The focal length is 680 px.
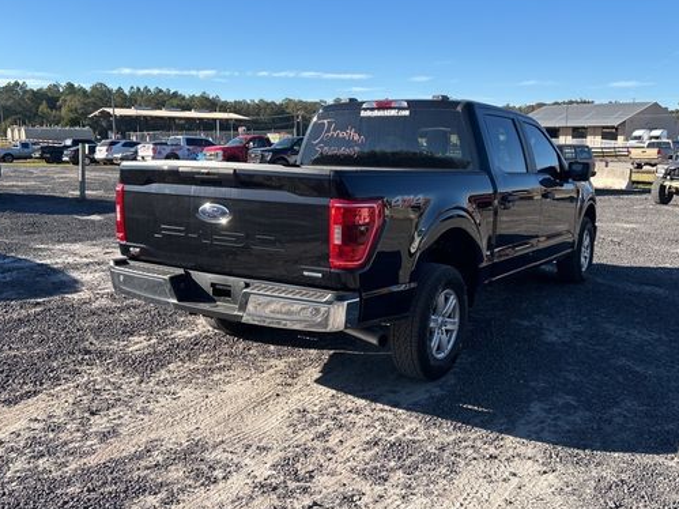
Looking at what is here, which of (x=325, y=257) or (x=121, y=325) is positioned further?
(x=121, y=325)

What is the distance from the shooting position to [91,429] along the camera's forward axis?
4.01 meters

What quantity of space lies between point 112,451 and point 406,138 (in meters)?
3.38

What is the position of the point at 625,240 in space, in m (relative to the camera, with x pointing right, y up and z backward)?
(5.01, 0.25, -11.76)

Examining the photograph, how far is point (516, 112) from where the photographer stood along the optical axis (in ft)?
21.2

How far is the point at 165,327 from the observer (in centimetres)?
599

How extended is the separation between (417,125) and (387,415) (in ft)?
8.50

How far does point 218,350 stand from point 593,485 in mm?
3037

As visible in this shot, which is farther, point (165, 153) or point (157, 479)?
point (165, 153)

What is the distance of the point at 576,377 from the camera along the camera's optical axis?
4802 mm

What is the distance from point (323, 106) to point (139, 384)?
3.00 m

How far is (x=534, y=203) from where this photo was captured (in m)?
6.29

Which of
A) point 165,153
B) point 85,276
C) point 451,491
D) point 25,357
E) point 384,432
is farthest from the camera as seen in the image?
point 165,153

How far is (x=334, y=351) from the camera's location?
5.35 metres

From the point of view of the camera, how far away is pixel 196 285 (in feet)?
14.8

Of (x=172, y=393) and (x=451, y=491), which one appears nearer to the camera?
(x=451, y=491)

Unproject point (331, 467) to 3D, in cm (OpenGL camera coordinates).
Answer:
(-4, -110, -355)

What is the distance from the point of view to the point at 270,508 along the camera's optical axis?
317 cm

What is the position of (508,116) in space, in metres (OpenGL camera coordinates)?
(1.57, 1.28, -6.25)

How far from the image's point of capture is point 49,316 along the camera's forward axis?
20.6 ft

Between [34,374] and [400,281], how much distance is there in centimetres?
263

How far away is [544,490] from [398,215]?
1.75 m

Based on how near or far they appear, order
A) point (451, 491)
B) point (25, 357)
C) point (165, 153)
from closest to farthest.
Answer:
point (451, 491) → point (25, 357) → point (165, 153)
